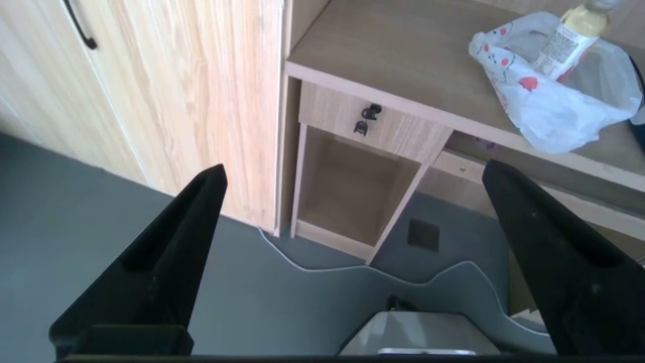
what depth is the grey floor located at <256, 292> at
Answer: around 100.0 centimetres
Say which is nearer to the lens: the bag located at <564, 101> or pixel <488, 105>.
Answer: the bag located at <564, 101>
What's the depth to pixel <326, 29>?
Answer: around 63.7 centimetres
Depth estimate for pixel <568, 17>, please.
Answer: around 52.6 centimetres
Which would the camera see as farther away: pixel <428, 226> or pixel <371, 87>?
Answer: pixel <428, 226>
